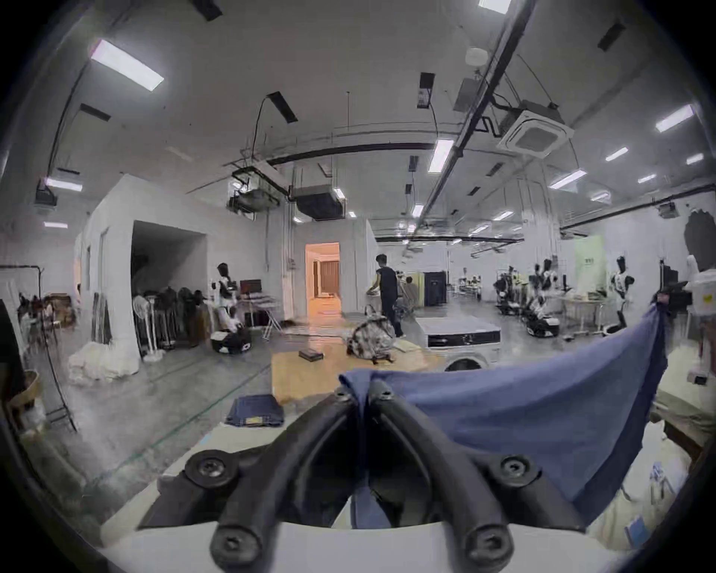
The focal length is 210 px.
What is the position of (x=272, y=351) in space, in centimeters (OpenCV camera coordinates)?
(-150.8, 112.3, 343.3)

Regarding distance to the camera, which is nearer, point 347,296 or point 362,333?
point 362,333

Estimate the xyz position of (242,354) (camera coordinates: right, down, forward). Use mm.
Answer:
(-1989, 1151, 3196)

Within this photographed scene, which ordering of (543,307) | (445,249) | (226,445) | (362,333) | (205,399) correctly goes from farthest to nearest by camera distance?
(445,249) > (543,307) > (205,399) > (362,333) > (226,445)

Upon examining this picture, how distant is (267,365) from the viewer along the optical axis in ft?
9.255

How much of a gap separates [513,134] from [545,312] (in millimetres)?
3298

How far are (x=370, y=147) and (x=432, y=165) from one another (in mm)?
1253

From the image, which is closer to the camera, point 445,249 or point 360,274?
point 360,274

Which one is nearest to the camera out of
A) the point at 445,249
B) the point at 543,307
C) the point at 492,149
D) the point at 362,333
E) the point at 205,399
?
the point at 362,333

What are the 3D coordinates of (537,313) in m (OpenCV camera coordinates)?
(3.641, 0.543, 3.308)

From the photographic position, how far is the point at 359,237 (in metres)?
6.325

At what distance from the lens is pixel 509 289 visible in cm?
557.5

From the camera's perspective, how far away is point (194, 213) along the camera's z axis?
3556 millimetres

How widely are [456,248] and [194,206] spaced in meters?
8.421

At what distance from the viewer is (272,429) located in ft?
2.473

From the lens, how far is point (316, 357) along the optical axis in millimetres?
1270

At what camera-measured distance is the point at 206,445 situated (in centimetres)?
54.5

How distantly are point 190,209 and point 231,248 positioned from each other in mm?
1539

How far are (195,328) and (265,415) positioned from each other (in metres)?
4.051

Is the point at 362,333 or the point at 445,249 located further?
the point at 445,249

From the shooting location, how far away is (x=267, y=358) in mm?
3085

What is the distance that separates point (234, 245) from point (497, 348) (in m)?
5.722

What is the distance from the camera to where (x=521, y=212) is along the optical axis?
544.6cm
